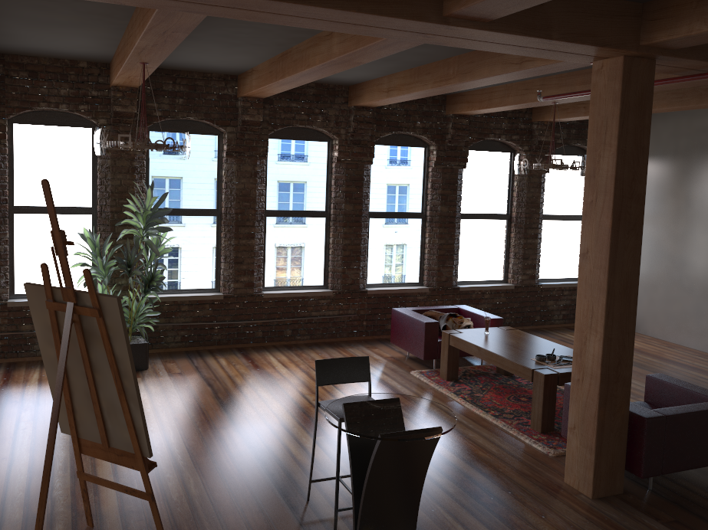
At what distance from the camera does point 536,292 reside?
34.2ft

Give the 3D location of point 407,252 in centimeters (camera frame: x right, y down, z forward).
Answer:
(76, -18, 966)

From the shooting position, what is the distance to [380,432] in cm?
349

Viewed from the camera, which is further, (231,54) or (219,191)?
(219,191)

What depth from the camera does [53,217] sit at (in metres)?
3.39

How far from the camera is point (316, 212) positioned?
9.02m

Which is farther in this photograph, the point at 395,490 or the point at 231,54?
the point at 231,54

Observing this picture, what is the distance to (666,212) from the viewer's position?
9904mm

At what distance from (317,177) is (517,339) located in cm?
343

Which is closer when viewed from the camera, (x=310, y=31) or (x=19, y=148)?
(x=310, y=31)

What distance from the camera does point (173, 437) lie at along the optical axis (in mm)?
5678

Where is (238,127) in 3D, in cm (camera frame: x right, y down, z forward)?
(-141, -168, 822)

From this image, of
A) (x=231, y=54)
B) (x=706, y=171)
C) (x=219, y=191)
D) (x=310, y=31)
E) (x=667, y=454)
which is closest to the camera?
(x=667, y=454)

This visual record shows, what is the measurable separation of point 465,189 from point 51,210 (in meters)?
7.31

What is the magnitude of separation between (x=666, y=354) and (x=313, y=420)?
5.43 metres

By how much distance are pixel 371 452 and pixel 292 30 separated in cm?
345

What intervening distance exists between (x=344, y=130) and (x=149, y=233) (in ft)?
9.46

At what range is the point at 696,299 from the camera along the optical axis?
9.50 metres

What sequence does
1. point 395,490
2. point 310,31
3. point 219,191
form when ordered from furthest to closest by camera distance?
point 219,191, point 310,31, point 395,490

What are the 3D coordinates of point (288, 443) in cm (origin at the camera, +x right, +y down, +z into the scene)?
(-54, 147, 565)

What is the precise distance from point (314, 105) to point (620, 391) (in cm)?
533

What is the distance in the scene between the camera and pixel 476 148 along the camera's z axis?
9.86 meters

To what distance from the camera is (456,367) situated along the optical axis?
24.7ft
